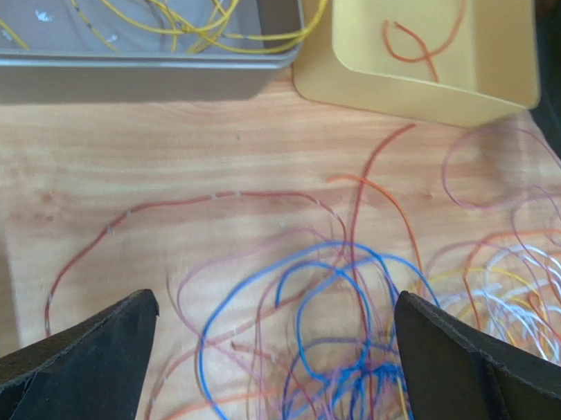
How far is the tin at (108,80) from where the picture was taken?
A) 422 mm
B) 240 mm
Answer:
B)
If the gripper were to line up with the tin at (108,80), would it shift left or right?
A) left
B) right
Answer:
A)
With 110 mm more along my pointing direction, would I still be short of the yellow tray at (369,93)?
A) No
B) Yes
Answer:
B)
